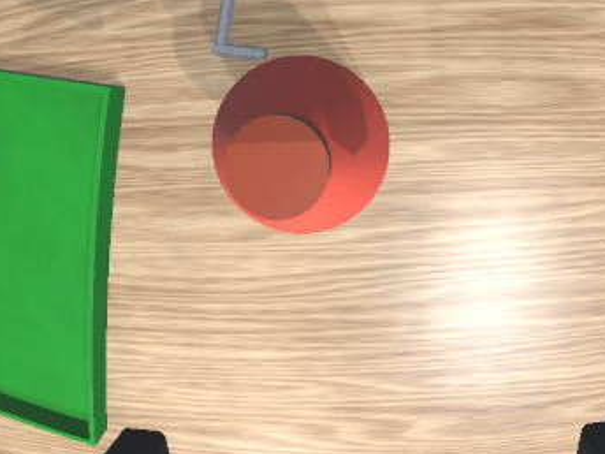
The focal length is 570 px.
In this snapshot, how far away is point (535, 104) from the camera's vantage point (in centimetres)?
33.5

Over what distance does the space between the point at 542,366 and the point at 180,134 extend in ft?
0.977

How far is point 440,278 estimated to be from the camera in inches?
14.53

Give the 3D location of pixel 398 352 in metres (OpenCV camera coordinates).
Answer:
(0.065, 0.087, 0.385)

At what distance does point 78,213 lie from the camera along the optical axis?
0.382m

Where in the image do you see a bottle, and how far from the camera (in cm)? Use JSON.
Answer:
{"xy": [292, 152], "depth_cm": 15.8}

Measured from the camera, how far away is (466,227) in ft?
1.177

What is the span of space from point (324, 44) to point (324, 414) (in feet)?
0.840

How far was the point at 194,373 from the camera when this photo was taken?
40.5 centimetres

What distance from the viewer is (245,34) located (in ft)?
1.128

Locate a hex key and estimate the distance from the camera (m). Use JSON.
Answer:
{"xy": [229, 0], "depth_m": 0.332}

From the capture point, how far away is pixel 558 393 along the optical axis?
1.253ft

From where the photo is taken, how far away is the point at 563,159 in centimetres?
34.1

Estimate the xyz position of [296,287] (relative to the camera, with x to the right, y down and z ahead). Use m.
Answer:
(-0.004, 0.040, 0.380)
